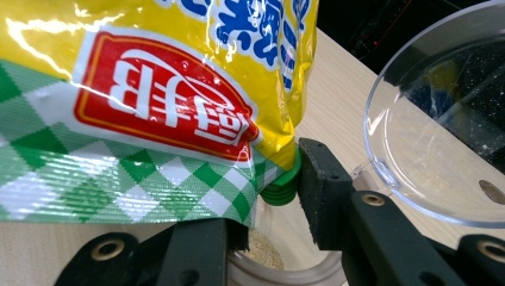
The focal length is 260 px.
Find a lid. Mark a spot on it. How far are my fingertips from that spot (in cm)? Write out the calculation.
Where the fingertips would meet: at (272, 158), depth ~ 11.2 cm
Lid: at (434, 124), depth ~ 11.6 cm
Ahead = object depth - fingertip depth = 11.6 - 11.2 = 0.4 cm
Right of the fingertips ~ 7.3 cm
Down from the fingertips ~ -1.5 cm
Total distance = sqrt(ahead**2 + right**2 + down**2) = sqrt(0.4**2 + 7.3**2 + (-1.5)**2) = 7.5 cm
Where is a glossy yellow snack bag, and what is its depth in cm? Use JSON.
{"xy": [153, 95], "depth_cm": 5.8}
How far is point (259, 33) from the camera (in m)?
0.078
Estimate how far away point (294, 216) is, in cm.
21.9
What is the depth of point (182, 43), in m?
0.063
